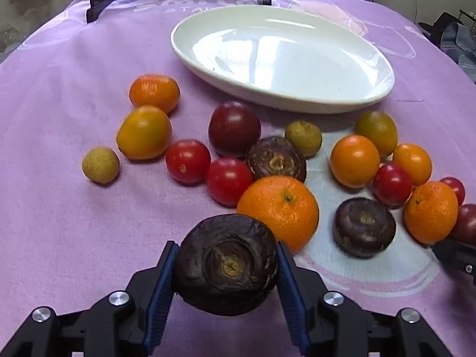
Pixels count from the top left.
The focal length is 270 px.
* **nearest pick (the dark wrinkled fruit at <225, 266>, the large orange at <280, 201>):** The dark wrinkled fruit
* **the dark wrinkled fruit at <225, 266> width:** 0.042 metres
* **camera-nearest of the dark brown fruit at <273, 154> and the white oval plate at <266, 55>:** The dark brown fruit
